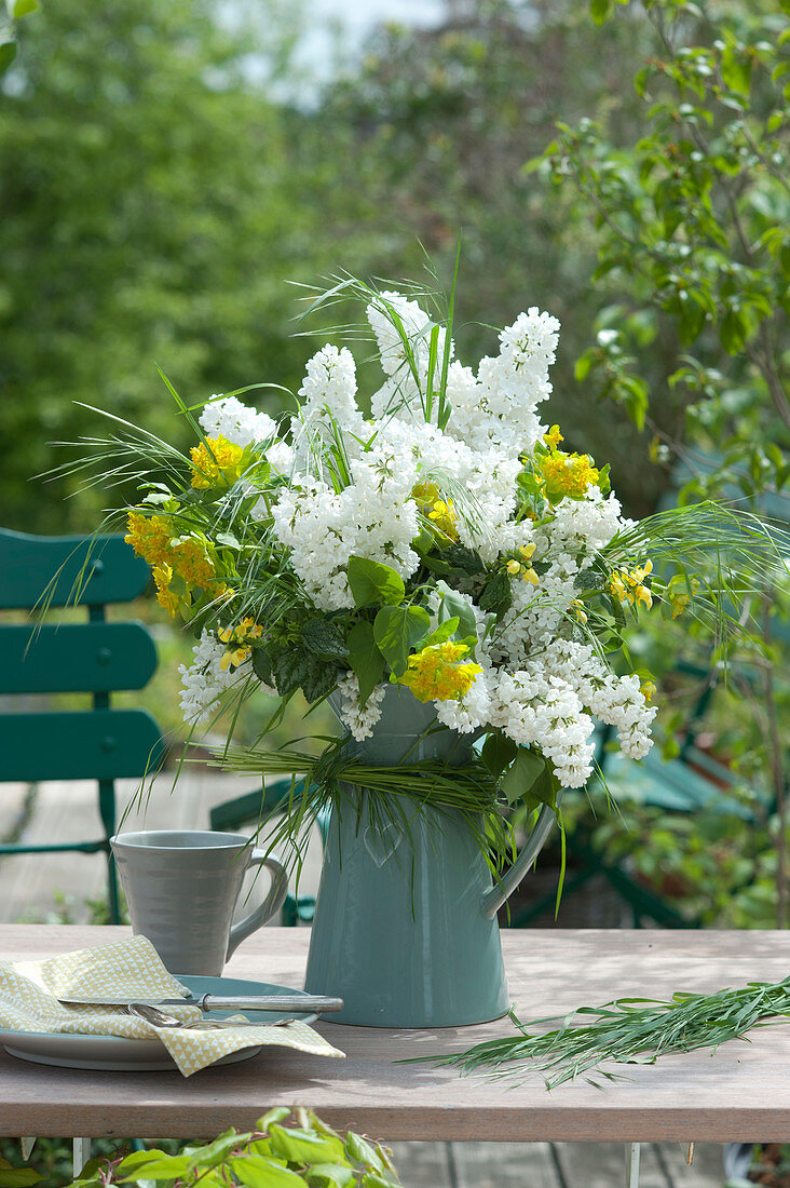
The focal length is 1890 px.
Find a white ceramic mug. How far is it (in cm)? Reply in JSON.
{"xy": [192, 892], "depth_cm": 130.3}
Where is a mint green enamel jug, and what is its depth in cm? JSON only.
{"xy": [411, 900], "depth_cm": 125.5}
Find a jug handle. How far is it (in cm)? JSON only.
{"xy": [519, 863], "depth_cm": 126.5}
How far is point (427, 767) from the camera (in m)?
1.257
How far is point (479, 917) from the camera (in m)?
1.283
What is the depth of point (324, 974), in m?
1.285
